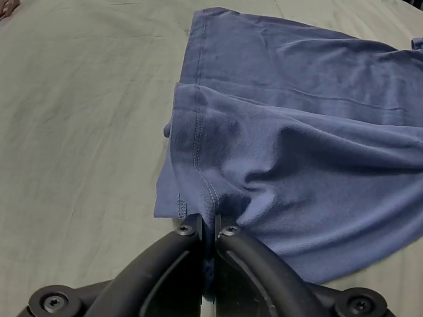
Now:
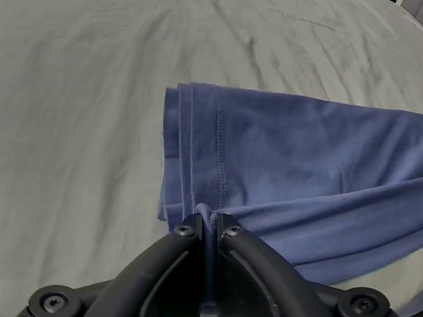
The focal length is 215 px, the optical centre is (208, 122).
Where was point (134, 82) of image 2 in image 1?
[106, 189]
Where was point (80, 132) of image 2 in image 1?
[55, 247]
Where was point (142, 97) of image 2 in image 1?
[114, 212]
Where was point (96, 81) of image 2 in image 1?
[68, 182]
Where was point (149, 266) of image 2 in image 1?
on the gripper
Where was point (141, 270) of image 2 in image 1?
on the gripper
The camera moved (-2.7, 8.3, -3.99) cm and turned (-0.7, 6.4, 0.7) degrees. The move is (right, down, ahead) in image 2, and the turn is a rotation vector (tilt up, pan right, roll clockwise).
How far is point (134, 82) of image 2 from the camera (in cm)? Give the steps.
In image 1: (106, 189)
Lens distortion: too large to triangulate
Depth ≈ 17.4 cm
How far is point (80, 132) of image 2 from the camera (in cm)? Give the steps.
In image 1: (55, 247)
Lens distortion: too large to triangulate
Depth ≈ 13.9 cm
